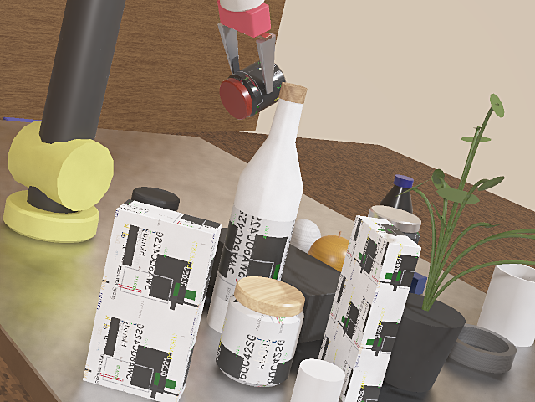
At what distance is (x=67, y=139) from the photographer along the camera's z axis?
3.947 feet

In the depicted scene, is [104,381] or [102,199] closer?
[104,381]

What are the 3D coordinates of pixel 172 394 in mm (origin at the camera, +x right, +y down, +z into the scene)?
(-92, 186, 857)

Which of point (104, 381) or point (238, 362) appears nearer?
point (104, 381)

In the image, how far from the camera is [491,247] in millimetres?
4938

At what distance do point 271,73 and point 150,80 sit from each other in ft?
13.827

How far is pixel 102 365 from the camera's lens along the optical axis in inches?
33.85

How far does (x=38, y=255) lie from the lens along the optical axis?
3.797 feet

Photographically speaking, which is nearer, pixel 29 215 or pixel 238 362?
pixel 238 362

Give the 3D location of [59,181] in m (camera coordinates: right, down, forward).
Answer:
(-0.277, -0.026, 1.183)

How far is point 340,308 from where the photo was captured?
0.987m

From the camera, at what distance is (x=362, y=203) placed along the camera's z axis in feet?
17.207

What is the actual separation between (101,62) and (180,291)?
0.473 m

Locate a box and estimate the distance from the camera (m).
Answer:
(369,306), 0.924 m

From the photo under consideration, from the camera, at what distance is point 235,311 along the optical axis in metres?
0.930

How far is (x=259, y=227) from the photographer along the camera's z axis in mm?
1014

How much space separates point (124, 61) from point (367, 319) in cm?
463.6

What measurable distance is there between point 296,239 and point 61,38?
47.0 centimetres
